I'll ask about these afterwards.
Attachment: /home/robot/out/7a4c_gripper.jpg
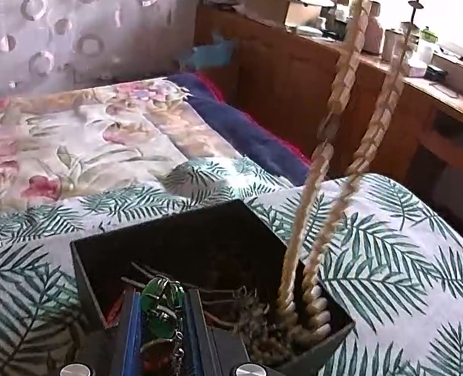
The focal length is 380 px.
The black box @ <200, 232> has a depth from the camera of 0.264 meters.
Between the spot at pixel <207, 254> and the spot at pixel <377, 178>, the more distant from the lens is the spot at pixel <377, 178>.
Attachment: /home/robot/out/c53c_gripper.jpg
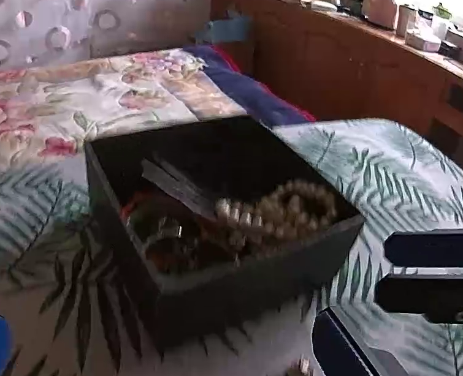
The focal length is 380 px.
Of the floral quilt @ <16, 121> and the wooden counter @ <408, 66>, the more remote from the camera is the wooden counter.
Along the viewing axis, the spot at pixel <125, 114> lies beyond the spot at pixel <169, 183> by 0.744 meters.
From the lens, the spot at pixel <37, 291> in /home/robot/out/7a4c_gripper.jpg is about 0.240 meters away.
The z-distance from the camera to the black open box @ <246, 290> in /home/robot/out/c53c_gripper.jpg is 0.178 meters.
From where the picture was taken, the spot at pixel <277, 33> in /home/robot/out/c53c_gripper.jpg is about 1.772 meters away.
